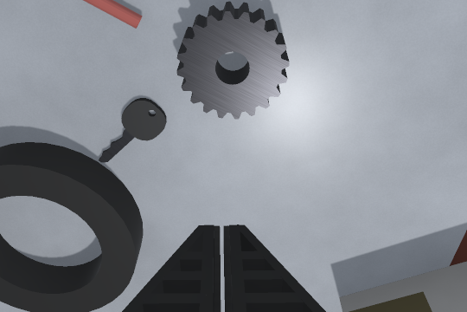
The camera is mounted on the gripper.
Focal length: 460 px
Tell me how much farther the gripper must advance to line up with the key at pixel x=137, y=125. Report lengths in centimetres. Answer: 12.3 centimetres more.
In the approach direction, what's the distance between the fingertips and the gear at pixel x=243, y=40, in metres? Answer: About 0.106 metres.
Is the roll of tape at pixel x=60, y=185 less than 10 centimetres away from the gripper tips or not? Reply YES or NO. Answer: NO
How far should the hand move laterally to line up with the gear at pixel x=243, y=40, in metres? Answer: I'd say 0.010 metres right.
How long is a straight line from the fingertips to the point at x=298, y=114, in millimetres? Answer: 132 millimetres.
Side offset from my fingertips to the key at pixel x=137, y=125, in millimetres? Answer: For the key at pixel x=137, y=125: 44 millimetres left.
